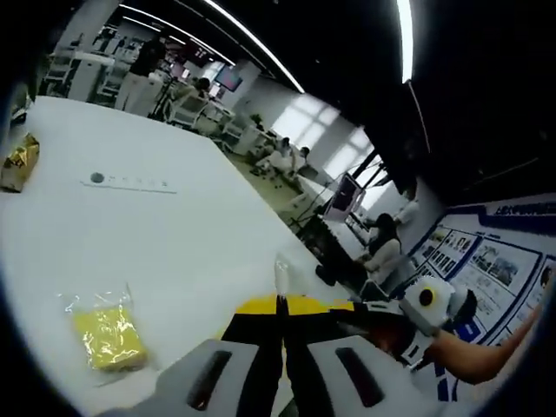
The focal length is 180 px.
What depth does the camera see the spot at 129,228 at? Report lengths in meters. Around 0.273 meters
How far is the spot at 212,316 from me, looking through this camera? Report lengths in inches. Around 10.6 inches
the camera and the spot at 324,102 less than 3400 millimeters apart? No
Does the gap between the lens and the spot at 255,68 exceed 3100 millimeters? Yes
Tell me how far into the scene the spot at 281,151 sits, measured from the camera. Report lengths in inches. Around 164.8 inches
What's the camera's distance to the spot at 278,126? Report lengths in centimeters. Around 522.3 centimeters
